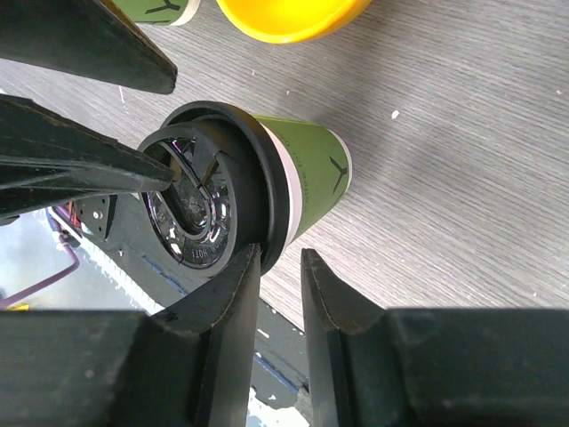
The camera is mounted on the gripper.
<question>Is the gap between the fingertips and the yellow bowl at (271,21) smaller than 3in? Yes or no?</question>
<answer>No</answer>
